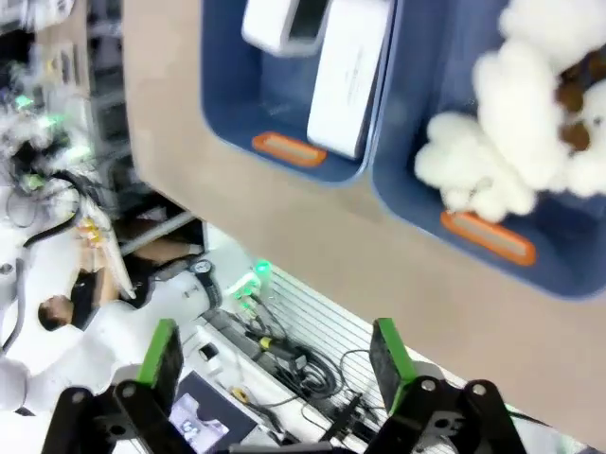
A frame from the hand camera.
**Question:** i need the depth for the surface at (x=434, y=336)
Answer in inches. Number only.
**Answer:** 15.5

**Question:** Is the surface at (x=232, y=383) set back farther from the camera than the surface at (x=99, y=107)?
**Answer:** No

**Question:** How far do you reckon the surface at (x=160, y=155) is from the surface at (x=170, y=106)? Answer in inches. Number only.
**Answer:** 5.0

**Question:** How much distance separates the camera from the surface at (x=170, y=106)? Answer in inches. Number only.
**Answer:** 21.2

**Question:** Could you estimate how far the surface at (x=160, y=155) is from the camera? Answer in inches. Number only.
**Answer:** 24.9

**Question:** Identify the one closer to the camera: the surface at (x=300, y=214) or the surface at (x=103, y=135).
**Answer:** surface at (x=300, y=214)

